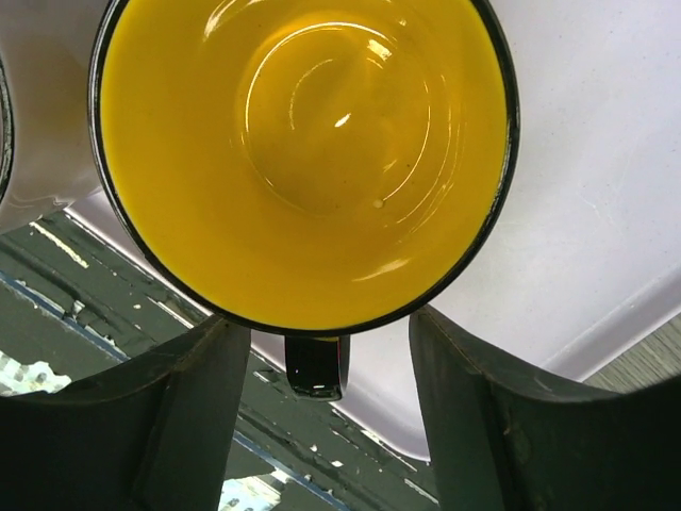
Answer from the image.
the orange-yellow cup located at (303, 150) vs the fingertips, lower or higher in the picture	higher
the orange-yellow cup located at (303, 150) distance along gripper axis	46 millimetres
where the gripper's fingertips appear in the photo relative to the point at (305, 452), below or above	above
